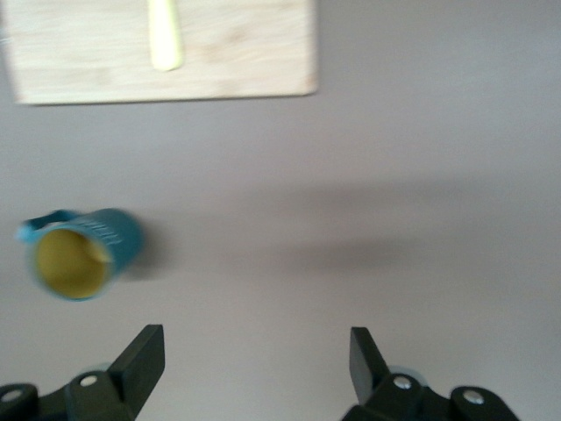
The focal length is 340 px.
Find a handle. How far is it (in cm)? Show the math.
Position in the image: (166, 54)
Endpoints: (150, 36), (180, 33)
Size in the image = √((180 − 150)² + (36 − 33)²) = 30 px
Real size ≈ 3.3 cm
Distance = focal length × real size / size in the image = 340 × 3.3 / 30 = 37.4 cm
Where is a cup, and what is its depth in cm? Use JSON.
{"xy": [79, 252], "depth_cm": 42.6}
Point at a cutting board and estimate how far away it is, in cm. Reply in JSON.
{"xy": [74, 52], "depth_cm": 37.6}
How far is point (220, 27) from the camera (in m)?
0.37
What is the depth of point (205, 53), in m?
0.38
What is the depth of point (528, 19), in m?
0.39
